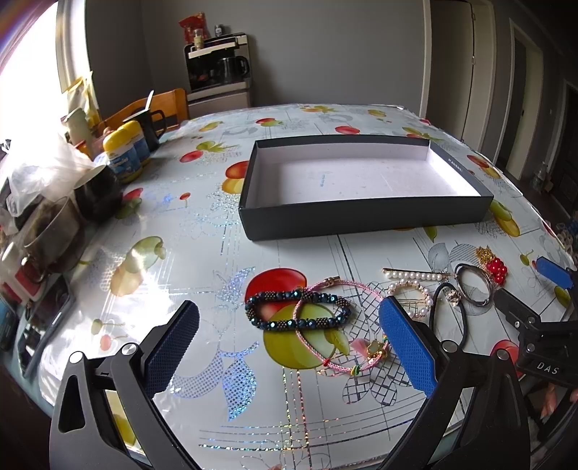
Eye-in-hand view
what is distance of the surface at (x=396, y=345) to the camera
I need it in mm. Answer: 85 millimeters
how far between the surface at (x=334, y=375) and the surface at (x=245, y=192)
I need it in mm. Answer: 176 millimeters
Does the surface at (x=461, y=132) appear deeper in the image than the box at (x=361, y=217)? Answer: yes
